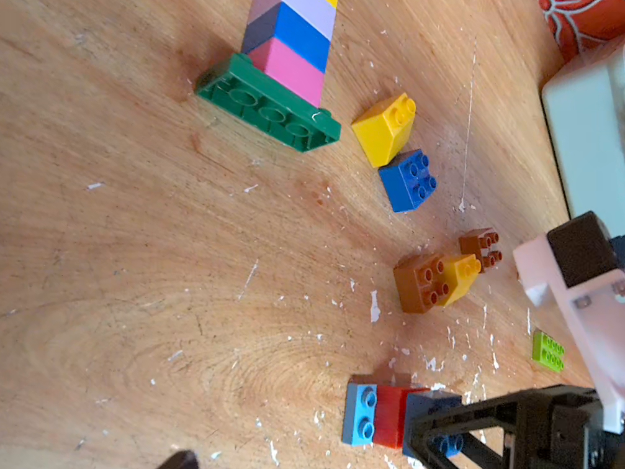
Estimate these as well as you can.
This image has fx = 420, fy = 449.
Looking through the camera, the spot at pixel <380, 125> is about 26.1 centimeters away.
A straight line from the spot at pixel <363, 257> to the spot at pixel <40, 337> would be 16.4 centimeters long.
Of the spot at pixel <231, 234> and the spot at pixel <40, 337>, the one with the larger depth is the spot at pixel <231, 234>.
The spot at pixel <77, 397> is at a depth of 17.4 centimeters.
Between the spot at pixel <22, 267> and the spot at pixel <231, 234>, the distance is 7.8 centimeters.
The camera depth at the spot at pixel <22, 267> is 16.9 centimeters.
Given the spot at pixel <363, 257> and the spot at pixel <239, 386>, the farther one from the lens is the spot at pixel <363, 257>.
